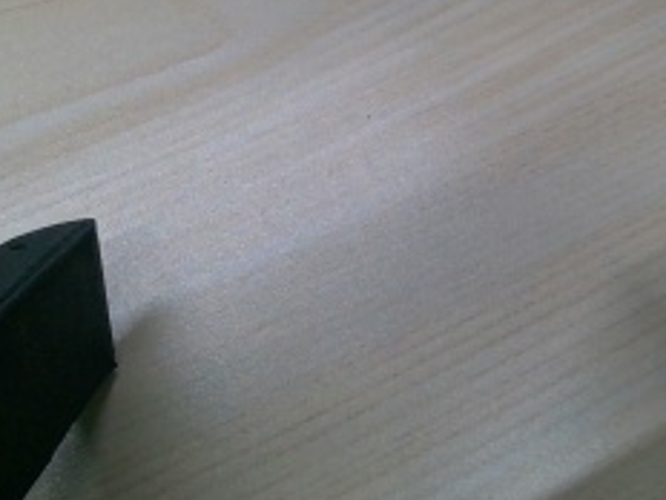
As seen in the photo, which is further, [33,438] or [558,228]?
[558,228]

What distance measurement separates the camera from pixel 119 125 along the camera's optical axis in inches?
4.67

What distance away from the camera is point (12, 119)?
0.12m

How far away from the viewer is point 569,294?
0.11 meters

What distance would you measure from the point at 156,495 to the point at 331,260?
0.04 m

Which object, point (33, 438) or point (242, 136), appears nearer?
point (33, 438)

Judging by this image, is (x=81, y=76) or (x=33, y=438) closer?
(x=33, y=438)

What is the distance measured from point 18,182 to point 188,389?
0.05m

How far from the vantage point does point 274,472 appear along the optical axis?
9.7 centimetres

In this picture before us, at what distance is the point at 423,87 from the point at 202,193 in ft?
0.16

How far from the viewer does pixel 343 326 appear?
104mm

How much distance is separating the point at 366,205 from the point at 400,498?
1.91 inches

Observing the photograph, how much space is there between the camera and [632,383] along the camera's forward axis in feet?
0.33

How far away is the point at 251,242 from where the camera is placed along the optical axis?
11.0 cm

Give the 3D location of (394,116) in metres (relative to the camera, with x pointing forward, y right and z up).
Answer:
(0.119, 0.012, 0.026)

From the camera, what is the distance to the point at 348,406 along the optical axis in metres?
0.10

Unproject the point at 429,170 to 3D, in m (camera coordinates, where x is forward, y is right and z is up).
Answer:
(0.115, 0.018, 0.015)

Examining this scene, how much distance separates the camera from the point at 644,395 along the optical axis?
10.0 cm

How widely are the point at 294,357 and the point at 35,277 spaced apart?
0.142 ft

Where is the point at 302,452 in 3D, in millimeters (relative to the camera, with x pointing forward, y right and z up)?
(97, -5, -31)

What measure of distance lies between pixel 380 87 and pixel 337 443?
0.07 meters
